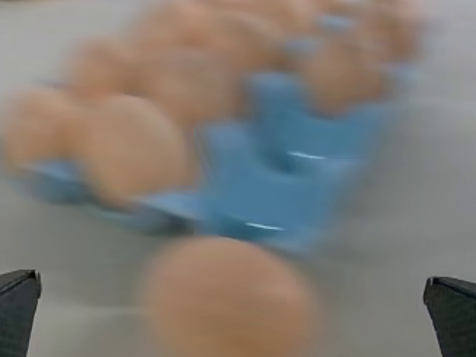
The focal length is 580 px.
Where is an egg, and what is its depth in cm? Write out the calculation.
Location: (137, 153)
Opposite edges: (84, 172), (178, 126)
Size in pixels = √((178 - 84)² + (172 - 126)²) = 105 px
Physical size ≈ 4.1 cm
Depth = focal length × physical size / size in pixels = 580 × 4.1 / 105 = 22.6 cm
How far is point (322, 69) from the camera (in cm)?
25.4
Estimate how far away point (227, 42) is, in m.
0.258
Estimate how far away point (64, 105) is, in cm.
23.2
